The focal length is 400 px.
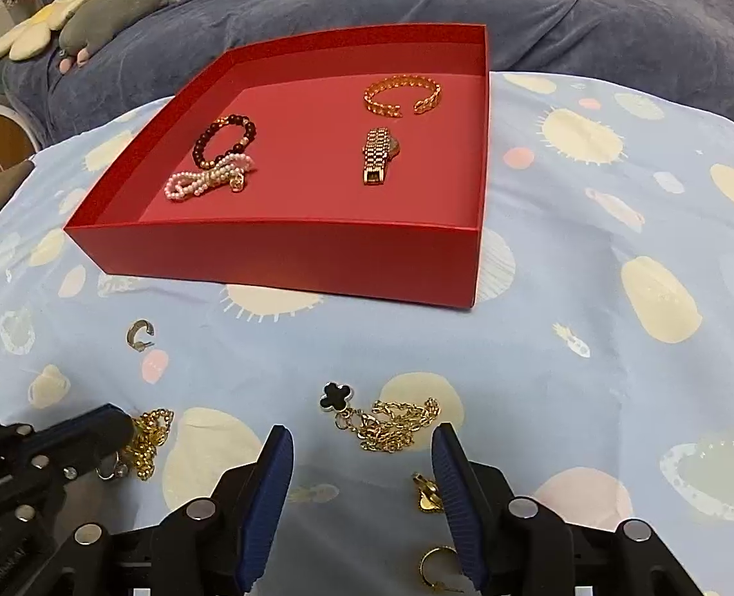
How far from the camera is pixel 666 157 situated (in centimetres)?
21.8

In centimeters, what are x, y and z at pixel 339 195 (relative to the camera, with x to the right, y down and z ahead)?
(-1.6, -6.0, 22.7)

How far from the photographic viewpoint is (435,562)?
4.60 inches

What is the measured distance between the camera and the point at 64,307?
0.726 feet

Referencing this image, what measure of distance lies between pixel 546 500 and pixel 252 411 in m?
0.13

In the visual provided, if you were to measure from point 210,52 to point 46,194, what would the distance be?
56.2 cm

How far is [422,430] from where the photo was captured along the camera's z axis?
147mm

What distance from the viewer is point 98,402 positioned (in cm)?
17.5

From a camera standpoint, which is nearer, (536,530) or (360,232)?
(536,530)

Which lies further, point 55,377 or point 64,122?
point 64,122

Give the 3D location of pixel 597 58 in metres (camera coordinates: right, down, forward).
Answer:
(0.431, -0.459, 0.551)

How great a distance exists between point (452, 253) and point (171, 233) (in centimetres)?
12.9

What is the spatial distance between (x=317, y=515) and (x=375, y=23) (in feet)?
2.56

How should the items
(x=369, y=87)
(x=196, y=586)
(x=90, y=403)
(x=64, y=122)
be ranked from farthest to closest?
1. (x=64, y=122)
2. (x=369, y=87)
3. (x=90, y=403)
4. (x=196, y=586)

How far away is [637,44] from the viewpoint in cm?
50.4

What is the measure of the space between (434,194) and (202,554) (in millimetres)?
201

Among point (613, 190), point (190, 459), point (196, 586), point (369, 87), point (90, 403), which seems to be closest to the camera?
point (196, 586)

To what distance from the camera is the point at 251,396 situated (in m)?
0.17

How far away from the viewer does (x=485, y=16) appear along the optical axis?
0.57 metres

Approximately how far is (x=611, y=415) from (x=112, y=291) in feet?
0.93

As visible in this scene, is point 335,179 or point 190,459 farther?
point 335,179

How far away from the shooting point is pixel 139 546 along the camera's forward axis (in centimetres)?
5.9

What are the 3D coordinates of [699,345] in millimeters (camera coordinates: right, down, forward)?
(159, 19, 139)
